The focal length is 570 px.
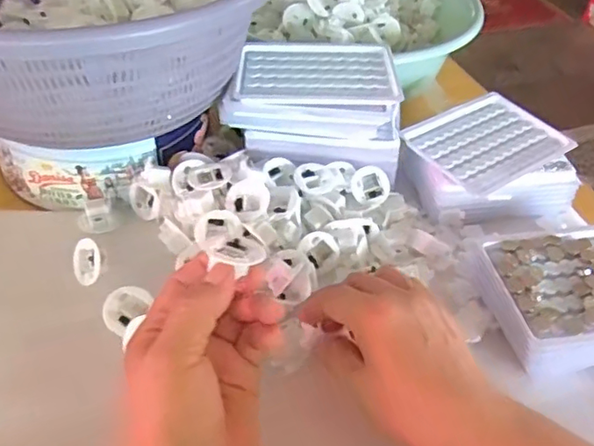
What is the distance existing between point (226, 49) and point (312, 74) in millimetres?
78

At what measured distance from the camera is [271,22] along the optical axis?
62.6 centimetres

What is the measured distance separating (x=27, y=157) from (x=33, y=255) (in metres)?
0.084

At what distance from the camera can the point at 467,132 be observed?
496 mm

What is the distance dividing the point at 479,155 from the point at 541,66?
1.966 meters

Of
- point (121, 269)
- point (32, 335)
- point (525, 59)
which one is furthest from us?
point (525, 59)

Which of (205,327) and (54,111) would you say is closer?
(205,327)

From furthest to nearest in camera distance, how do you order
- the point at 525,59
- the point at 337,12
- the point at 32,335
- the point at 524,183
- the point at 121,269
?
the point at 525,59, the point at 337,12, the point at 524,183, the point at 121,269, the point at 32,335

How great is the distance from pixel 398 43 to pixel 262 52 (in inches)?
6.74

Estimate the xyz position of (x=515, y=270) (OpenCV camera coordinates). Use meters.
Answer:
(0.153, 0.033, 0.392)

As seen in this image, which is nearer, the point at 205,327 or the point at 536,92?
the point at 205,327

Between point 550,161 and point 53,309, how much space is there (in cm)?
40.7

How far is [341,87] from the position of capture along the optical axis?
45.5cm

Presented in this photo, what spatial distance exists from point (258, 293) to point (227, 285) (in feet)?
0.091

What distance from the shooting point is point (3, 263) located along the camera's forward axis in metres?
0.398

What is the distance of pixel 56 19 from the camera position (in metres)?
0.446

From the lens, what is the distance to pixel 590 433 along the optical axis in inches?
13.69

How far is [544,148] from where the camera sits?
48.6 cm

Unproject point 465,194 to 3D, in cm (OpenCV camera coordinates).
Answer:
(13.5, -2.3, 45.1)

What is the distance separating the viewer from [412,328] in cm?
29.6

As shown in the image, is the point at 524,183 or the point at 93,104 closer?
the point at 93,104

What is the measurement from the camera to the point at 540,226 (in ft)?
1.599

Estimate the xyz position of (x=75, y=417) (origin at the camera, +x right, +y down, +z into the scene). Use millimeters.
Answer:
(-136, 119, 356)
